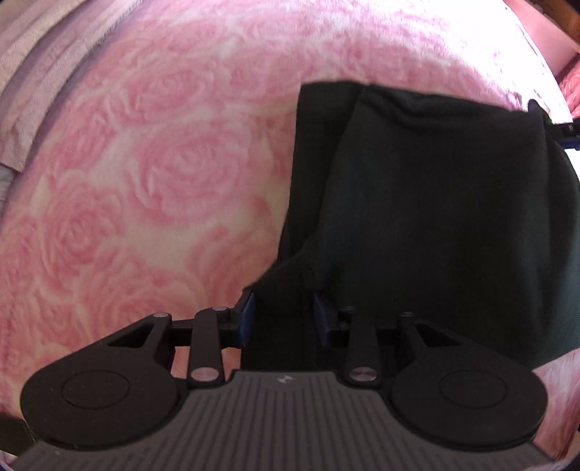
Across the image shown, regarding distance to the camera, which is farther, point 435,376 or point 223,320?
point 223,320

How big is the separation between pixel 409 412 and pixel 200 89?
33.1 centimetres

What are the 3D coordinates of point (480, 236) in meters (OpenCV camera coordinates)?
(0.144, 0.002, 0.164)

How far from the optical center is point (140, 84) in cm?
28.5

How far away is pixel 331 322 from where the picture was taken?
0.350ft

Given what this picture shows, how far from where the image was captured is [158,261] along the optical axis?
0.22 metres

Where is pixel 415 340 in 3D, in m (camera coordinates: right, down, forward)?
(0.041, 0.034, 0.075)

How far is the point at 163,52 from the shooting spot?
0.30 m

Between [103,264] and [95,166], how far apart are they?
0.416 feet

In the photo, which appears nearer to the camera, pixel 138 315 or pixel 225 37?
pixel 138 315

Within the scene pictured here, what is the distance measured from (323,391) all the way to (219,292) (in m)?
0.16

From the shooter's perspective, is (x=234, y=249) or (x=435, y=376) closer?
(x=435, y=376)

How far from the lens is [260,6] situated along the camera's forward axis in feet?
0.95

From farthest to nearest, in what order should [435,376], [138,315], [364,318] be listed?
[138,315]
[364,318]
[435,376]

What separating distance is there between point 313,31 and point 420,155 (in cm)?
23.1

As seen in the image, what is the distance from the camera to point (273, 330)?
0.16 meters

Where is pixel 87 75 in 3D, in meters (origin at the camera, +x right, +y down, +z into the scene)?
(-0.334, -0.265, 0.298)

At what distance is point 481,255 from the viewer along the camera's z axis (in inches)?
6.37

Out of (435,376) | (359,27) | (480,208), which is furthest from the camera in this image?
(359,27)

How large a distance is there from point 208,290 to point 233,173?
0.10 meters

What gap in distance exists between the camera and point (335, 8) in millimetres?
284

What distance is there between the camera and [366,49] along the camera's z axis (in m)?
0.26
